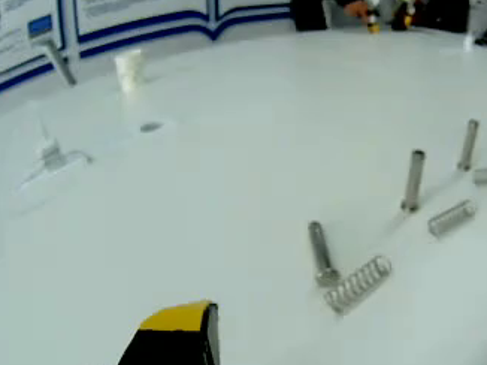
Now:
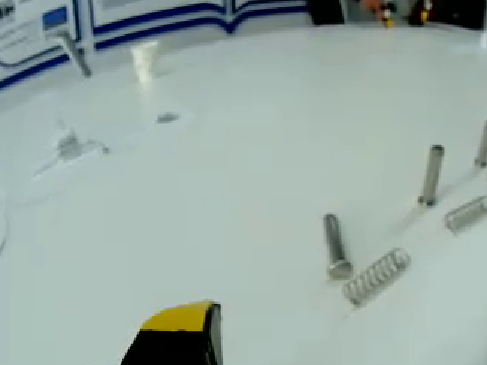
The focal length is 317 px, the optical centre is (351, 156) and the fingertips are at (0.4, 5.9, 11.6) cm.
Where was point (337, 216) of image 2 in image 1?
[322, 224]
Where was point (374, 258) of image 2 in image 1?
[357, 265]
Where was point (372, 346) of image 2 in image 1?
[359, 353]
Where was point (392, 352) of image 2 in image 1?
[378, 358]
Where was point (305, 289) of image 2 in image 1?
[294, 295]
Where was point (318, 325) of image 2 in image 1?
[309, 330]
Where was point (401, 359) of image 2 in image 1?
out of view
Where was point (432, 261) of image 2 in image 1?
[417, 266]
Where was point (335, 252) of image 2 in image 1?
[321, 259]
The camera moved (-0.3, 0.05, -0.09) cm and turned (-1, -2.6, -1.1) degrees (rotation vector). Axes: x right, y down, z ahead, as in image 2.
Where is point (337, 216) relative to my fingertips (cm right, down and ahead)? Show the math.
Same point in image 1: (322, 224)
Lens distortion: small
Corrected for the turn = (322, 224) rotated by (1, 2.6, 1.1) degrees = (335, 218)
Shift in x = 335 − 337 = -2 px, too small to triangulate
Depth ≈ 26.7 cm
Right of the camera ≈ -1.1 cm
Down from the camera ≈ 5.2 cm
Offset = (right, down, depth) − fingertips = (-1.1, 5.2, 26.7) − (0.4, 5.9, 11.6) = (-1.5, -0.7, 15.1) cm
Between the fingers? no
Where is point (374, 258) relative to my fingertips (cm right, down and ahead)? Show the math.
Same point in image 1: (357, 265)
Lens distortion: small
Corrected for the turn = (357, 265) rotated by (1, 2.6, 1.1) degrees = (369, 259)
Shift in x = 369 − 374 = -5 px, too small to triangulate
Depth ≈ 22.9 cm
Right of the camera ≈ 1.7 cm
Down from the camera ≈ 7.6 cm
Offset = (right, down, depth) − fingertips = (1.7, 7.6, 22.9) − (0.4, 5.9, 11.6) = (1.3, 1.7, 11.3) cm
Between the fingers? no
